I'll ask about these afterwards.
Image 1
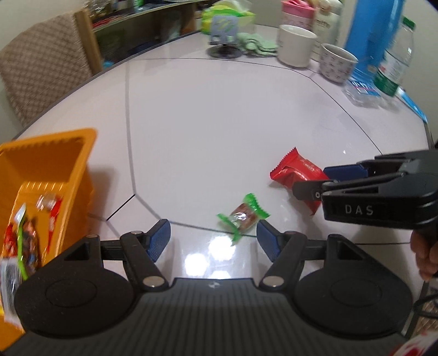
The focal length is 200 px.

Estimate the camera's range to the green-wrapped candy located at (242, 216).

I'd estimate 7.2 inches.

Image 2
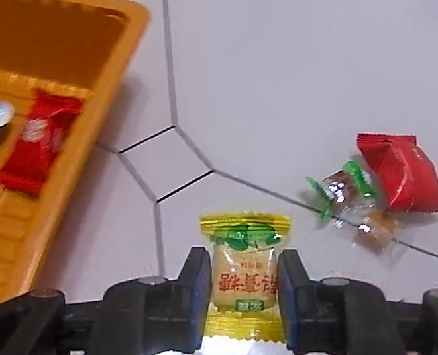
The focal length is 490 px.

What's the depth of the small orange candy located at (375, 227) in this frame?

It's 11.6 inches away.

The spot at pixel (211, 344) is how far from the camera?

10.2 inches or so.

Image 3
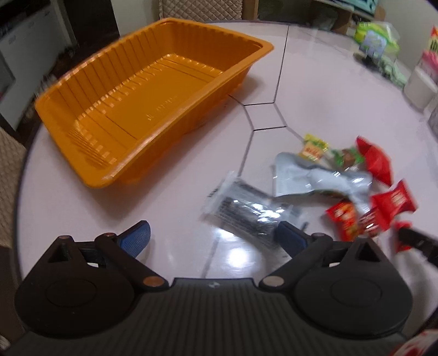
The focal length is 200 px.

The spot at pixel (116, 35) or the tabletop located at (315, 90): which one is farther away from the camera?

The spot at pixel (116, 35) lies farther out.

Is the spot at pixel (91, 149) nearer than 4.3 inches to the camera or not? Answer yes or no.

no

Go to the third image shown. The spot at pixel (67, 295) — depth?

The depth is 1.7 inches.

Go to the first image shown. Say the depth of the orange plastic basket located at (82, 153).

Maybe 6.4 inches.

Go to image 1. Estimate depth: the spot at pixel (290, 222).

About 7.7 inches from the camera.

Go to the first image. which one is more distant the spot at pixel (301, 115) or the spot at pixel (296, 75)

The spot at pixel (296, 75) lies farther out.

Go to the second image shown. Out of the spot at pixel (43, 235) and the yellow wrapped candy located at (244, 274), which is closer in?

It's the yellow wrapped candy located at (244, 274).

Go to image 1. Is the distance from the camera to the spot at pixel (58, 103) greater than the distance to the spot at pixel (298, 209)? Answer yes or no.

yes

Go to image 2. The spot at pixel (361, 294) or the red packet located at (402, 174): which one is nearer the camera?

The closer one is the spot at pixel (361, 294).

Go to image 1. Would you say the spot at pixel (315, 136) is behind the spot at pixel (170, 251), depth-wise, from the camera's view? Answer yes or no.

yes

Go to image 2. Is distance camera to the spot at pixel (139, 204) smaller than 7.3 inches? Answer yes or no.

no

